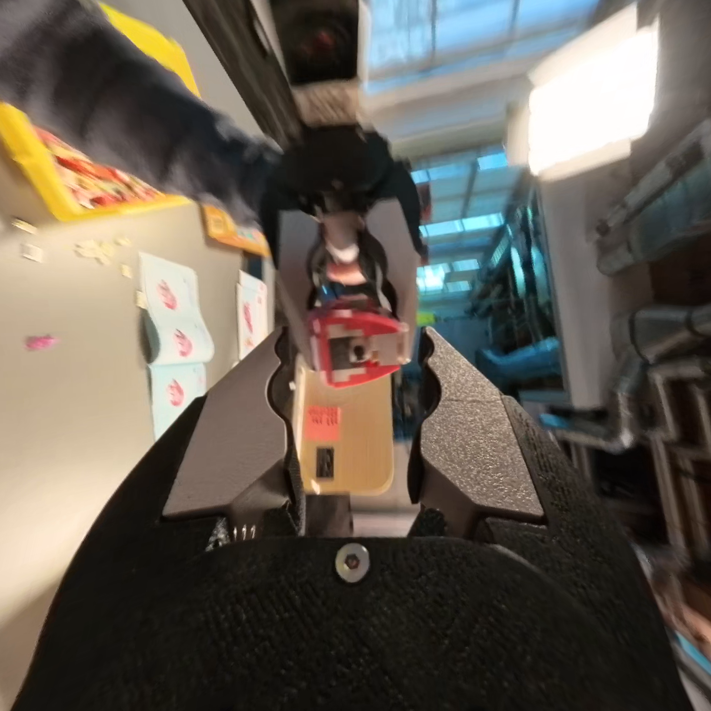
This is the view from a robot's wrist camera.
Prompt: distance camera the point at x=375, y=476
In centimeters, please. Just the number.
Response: 67.6

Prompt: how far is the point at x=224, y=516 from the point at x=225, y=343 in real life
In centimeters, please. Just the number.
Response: 71.9

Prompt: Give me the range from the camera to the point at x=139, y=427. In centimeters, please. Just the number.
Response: 48.8

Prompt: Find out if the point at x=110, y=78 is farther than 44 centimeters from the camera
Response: No.

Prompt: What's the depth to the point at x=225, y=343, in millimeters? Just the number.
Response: 719

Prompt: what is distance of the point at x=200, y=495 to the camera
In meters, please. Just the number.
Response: 0.064

